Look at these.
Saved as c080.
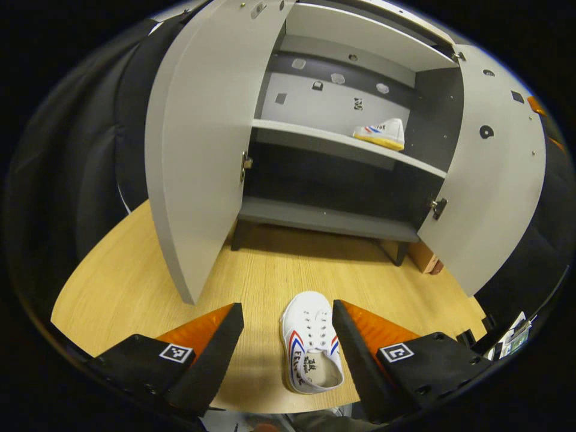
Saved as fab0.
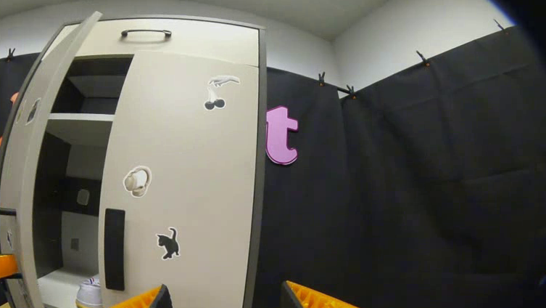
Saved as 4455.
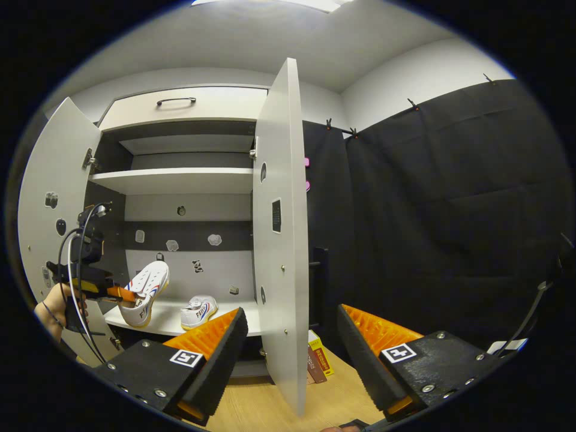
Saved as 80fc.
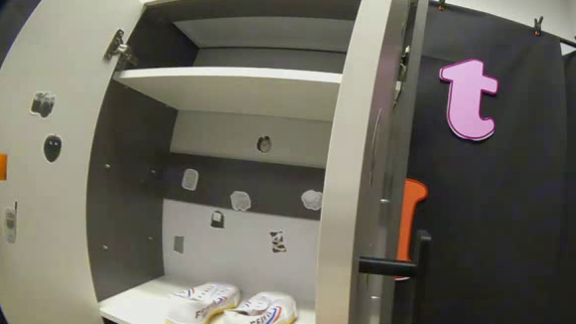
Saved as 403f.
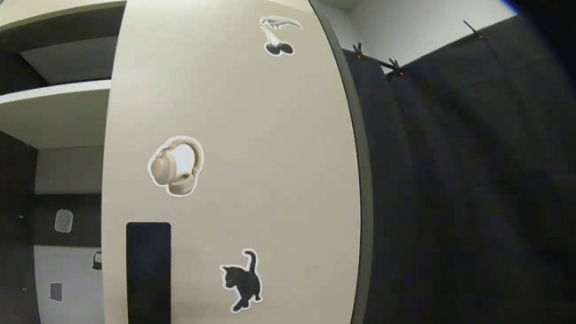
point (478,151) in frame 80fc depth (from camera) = 70.7 cm.
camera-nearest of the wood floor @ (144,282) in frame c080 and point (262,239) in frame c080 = The wood floor @ (144,282) in frame c080.
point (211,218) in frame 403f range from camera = 20.0 cm.
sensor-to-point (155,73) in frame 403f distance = 22.1 cm.
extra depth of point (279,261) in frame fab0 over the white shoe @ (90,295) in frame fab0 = 48.5 cm.
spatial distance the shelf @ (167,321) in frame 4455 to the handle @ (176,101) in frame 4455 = 68.3 cm.
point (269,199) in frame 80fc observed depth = 67.1 cm.
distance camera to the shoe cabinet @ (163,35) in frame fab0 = 43.6 cm.
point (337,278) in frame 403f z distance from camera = 24.2 cm.
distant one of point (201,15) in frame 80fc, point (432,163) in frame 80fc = Point (432,163) in frame 80fc.
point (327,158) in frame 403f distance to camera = 27.1 cm.
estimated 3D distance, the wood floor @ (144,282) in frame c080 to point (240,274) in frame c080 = 20.3 cm.
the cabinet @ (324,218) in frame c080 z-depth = 40.6 cm.
